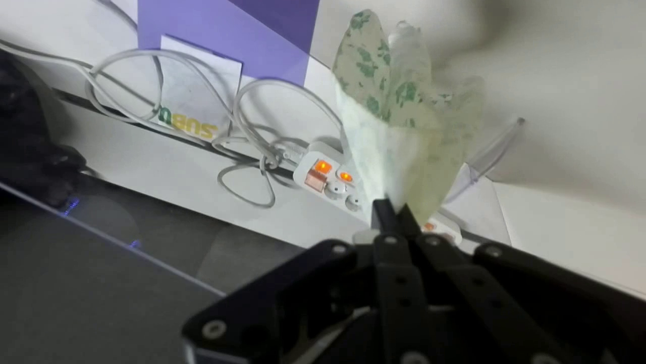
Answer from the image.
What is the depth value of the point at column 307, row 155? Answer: 0.60 m
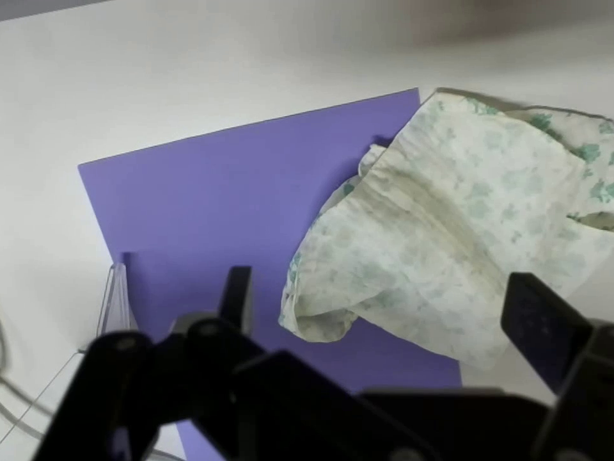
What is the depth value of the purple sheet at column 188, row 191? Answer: 0.36 m
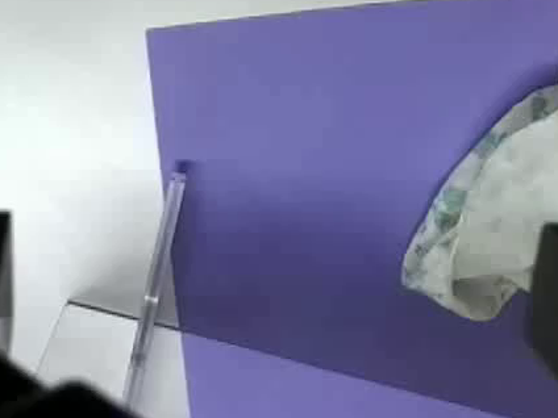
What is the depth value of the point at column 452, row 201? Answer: 0.54 m
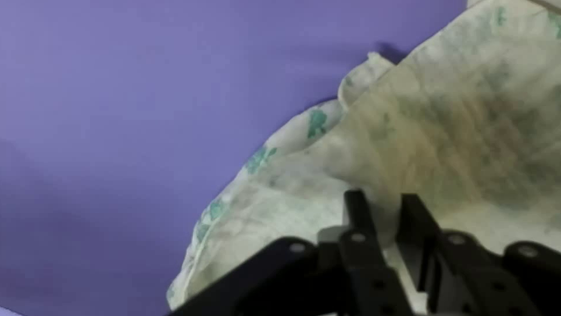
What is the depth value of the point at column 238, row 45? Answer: 0.20 m
